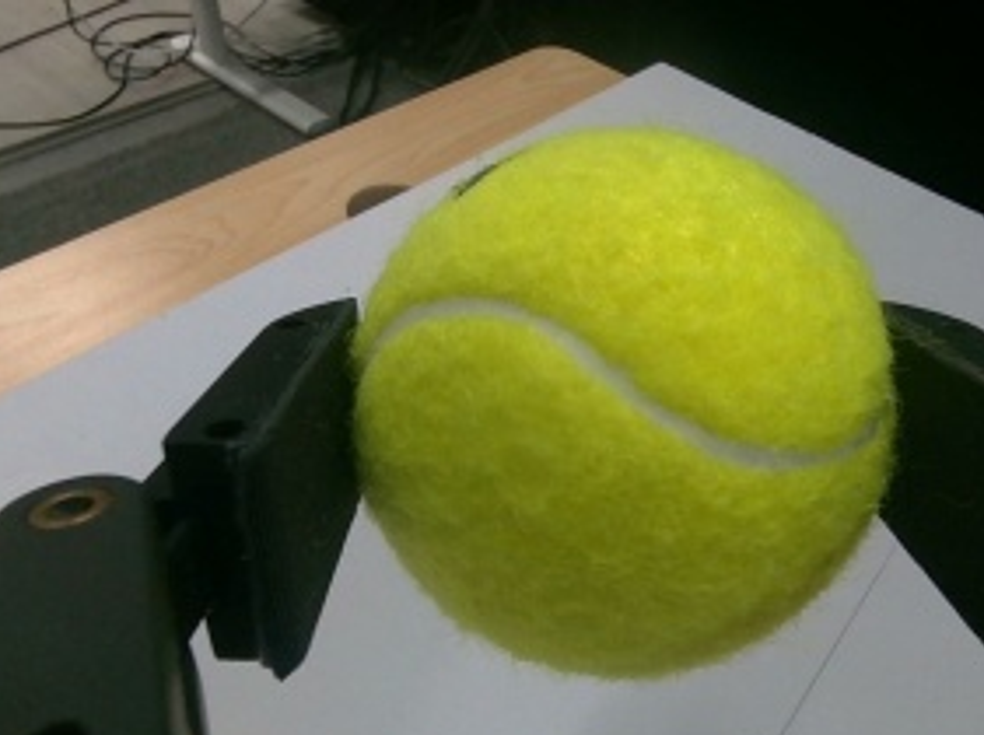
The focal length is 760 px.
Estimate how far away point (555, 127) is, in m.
0.476
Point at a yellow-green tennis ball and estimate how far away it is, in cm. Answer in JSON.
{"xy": [621, 428], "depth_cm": 7.9}
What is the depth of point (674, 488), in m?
0.080
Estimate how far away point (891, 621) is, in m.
0.277
